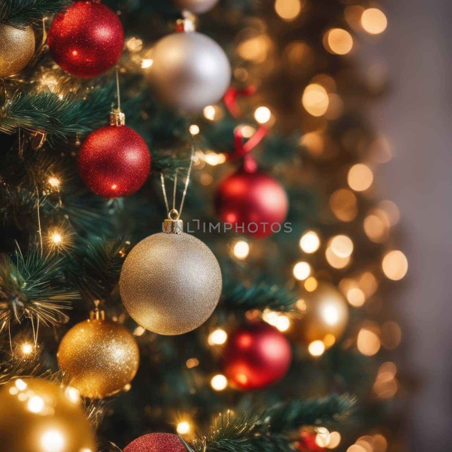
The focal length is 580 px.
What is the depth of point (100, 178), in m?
0.437
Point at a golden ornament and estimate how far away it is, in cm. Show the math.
Pixel: (171, 281)
Edge pixels: (164, 333), (177, 219)
Size in the image = sqrt((177 - 164)^2 + (333 - 219)^2) = 115 px
True size ≈ 8.2 cm
Distance = focal length * true size / size in the image = 580 * 8.2 / 115 = 41.4 cm
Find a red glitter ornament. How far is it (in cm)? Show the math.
Pixel: (114, 161)
Edge pixels: (103, 195), (125, 126)
Size in the image = sqrt((125 - 103)^2 + (195 - 126)^2) = 72 px
True size ≈ 5.4 cm
Distance = focal length * true size / size in the image = 580 * 5.4 / 72 = 43.5 cm
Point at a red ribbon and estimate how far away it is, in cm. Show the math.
Pixel: (233, 99)
Edge pixels: (228, 109), (250, 85)
Size in the image = sqrt((250 - 228)^2 + (109 - 85)^2) = 33 px
True size ≈ 3.3 cm
Distance = focal length * true size / size in the image = 580 * 3.3 / 33 = 58.0 cm
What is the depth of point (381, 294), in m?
0.757
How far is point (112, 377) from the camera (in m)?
0.430
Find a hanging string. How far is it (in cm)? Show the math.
Pixel: (185, 188)
Edge pixels: (169, 218), (192, 135)
Size in the image = sqrt((192 - 169)^2 + (218 - 135)^2) = 86 px
True size ≈ 6.8 cm
Distance = focal length * true size / size in the image = 580 * 6.8 / 86 = 45.9 cm
